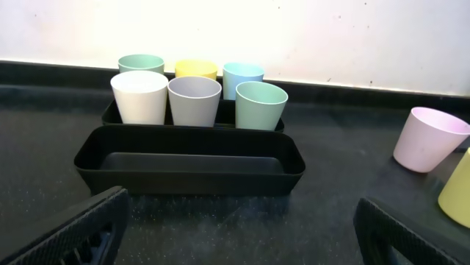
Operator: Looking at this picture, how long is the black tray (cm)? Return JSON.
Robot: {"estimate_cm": 26.9}
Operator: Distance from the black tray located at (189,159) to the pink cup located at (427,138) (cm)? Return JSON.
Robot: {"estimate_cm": 35.4}
